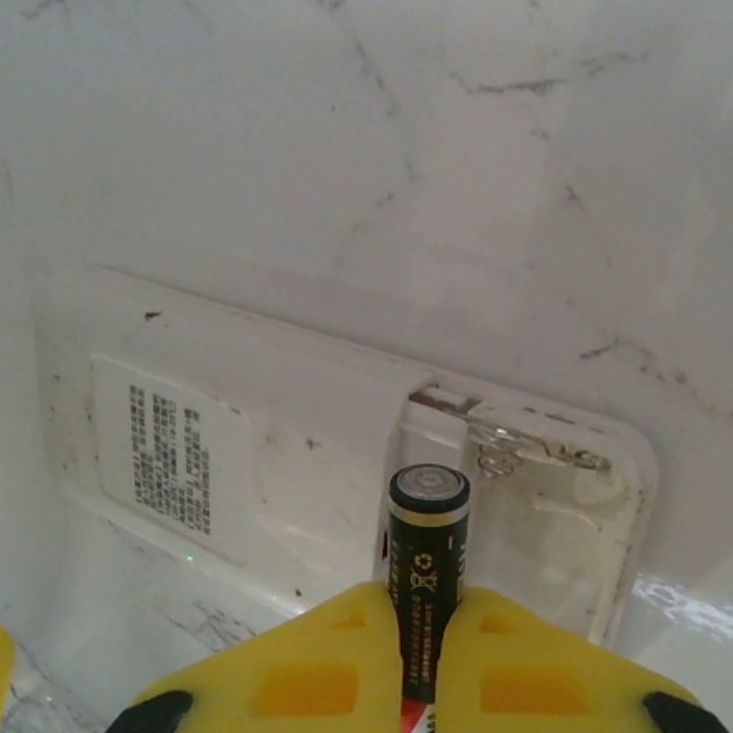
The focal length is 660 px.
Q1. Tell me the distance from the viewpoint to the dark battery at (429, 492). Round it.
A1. About 0.08 meters.

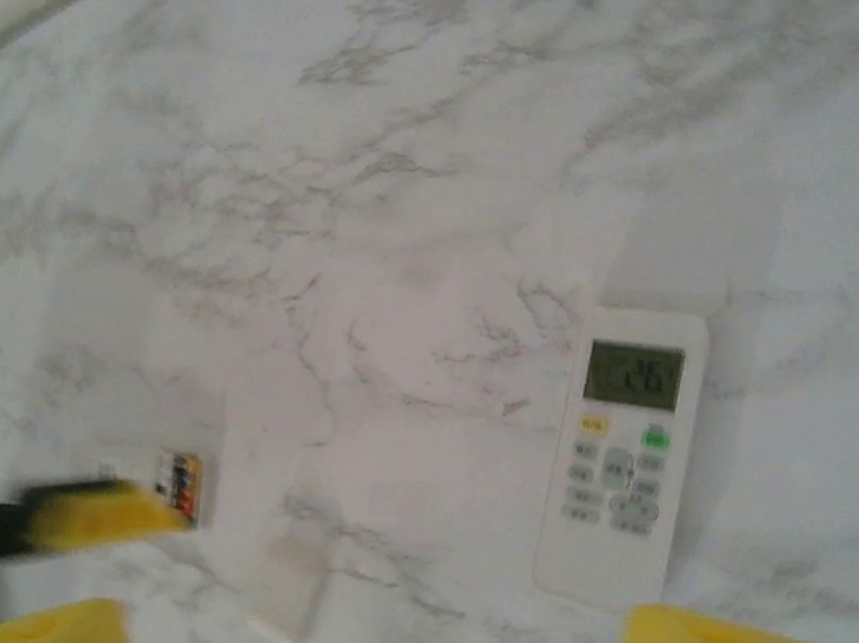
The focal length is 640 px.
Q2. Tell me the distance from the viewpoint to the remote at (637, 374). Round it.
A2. About 0.27 meters.

